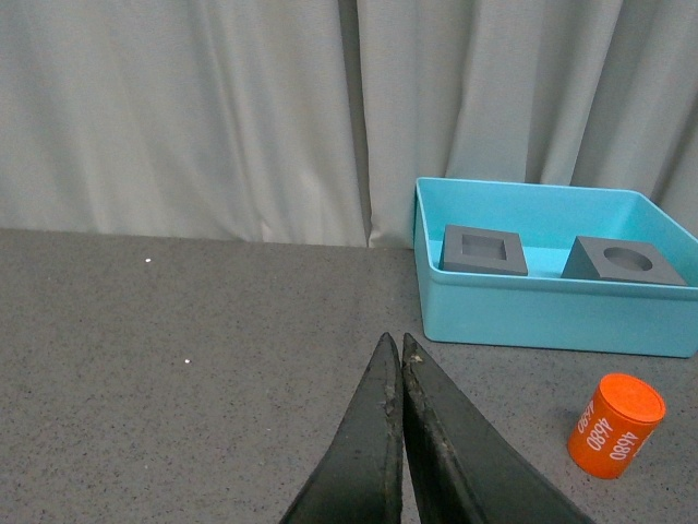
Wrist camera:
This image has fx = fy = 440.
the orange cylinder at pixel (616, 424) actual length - 9 centimetres.
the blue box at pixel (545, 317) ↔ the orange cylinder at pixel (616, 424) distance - 14 centimetres.
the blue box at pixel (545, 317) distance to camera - 46 centimetres.
